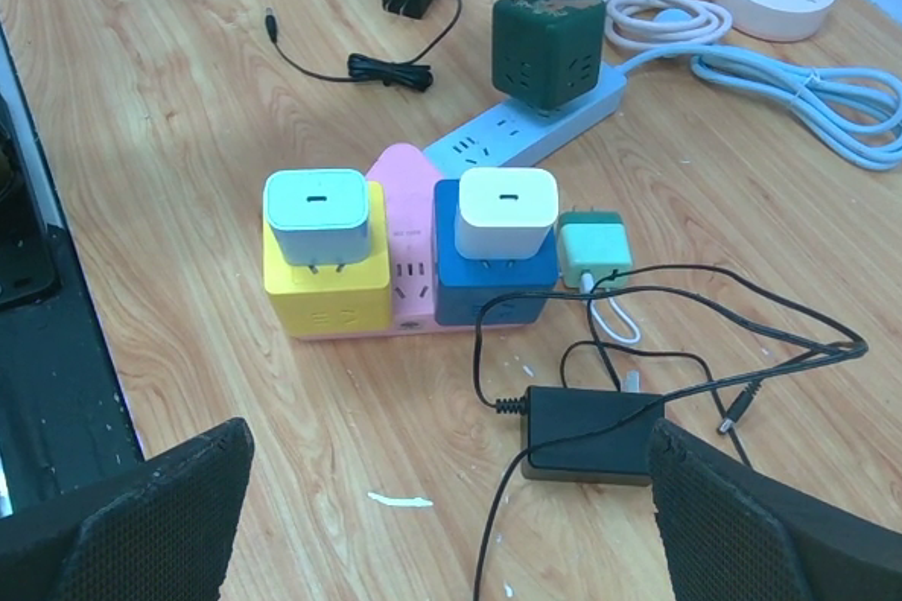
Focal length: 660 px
Question: If the fingers spread to 0.074 m, is the plug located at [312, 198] too wide for them?
Options: Yes | No
Answer: No

Question: The plug stays put; to reach it, must the white power strip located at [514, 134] move farther from the camera or closer to it?
Options: farther | closer
Answer: closer

Question: In camera terms, the target is the yellow cube located at [330, 298]: what left/right, up/down and forward/back move should the blue cube located at [473, 282] make to get there?
Options: right 0.069 m, then down 0.008 m, then back 0.001 m | left 0.069 m, then down 0.008 m, then back 0.001 m
Answer: left 0.069 m, then down 0.008 m, then back 0.001 m

Question: In the frame, is the white power strip to the right or to the left of the plug?
Options: right | left
Answer: right

Question: If the yellow cube located at [330, 298] is your reference, is the white power strip up or down in this image?
Options: up | down
Answer: up

